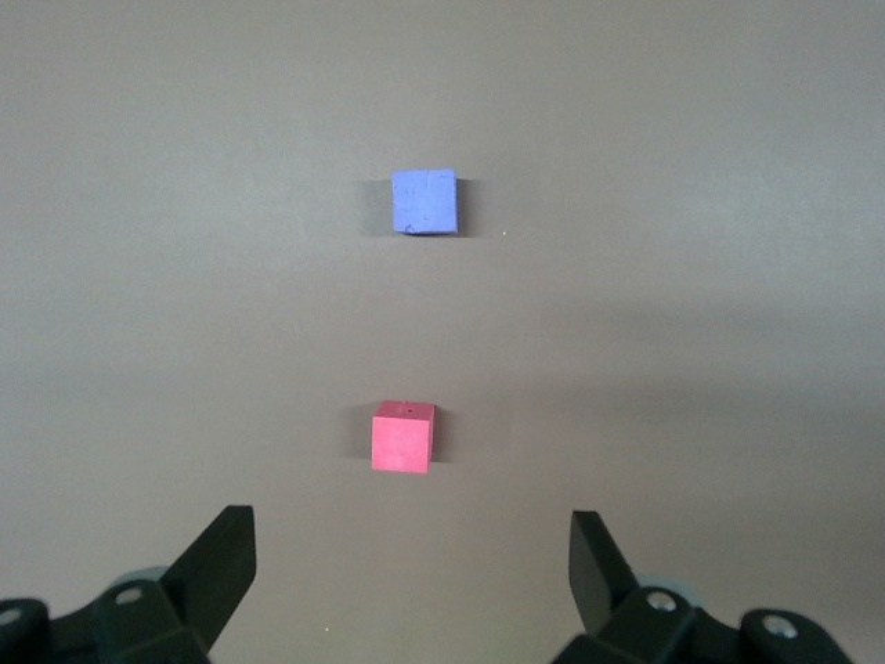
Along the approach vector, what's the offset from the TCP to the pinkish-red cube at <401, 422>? 39.3cm ahead.
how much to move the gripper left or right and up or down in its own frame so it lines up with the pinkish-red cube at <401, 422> Go 3.8cm left and 6.1cm down.
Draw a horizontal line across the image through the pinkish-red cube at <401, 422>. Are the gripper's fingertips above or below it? The gripper's fingertips appear below the pinkish-red cube at <401, 422> in the image.
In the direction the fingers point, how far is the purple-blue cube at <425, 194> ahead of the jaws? The purple-blue cube at <425, 194>: 37.4cm.
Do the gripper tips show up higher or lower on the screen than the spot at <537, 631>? In the image, the gripper tips appear higher than the spot at <537, 631>.
